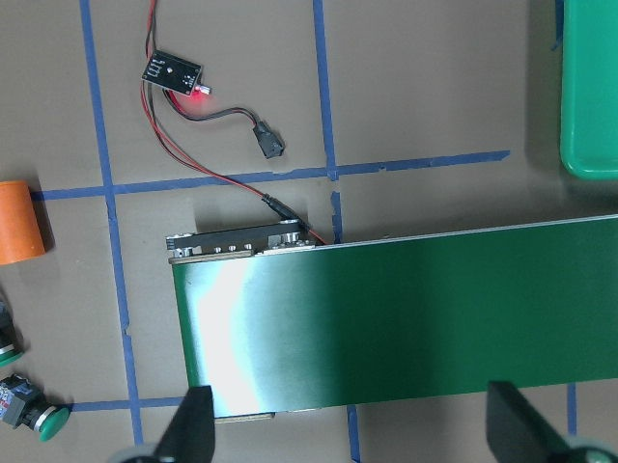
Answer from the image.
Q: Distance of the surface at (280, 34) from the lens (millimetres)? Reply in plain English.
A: The distance between the camera and the surface at (280, 34) comes out to 460 mm.
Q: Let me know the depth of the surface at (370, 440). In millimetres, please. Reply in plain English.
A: The image puts the surface at (370, 440) at a depth of 496 mm.
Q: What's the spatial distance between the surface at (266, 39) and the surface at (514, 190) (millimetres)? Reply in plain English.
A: A string stretched from the surface at (266, 39) to the surface at (514, 190) would measure 302 mm.
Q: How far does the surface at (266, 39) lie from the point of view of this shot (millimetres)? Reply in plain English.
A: The surface at (266, 39) is at a depth of 460 mm.
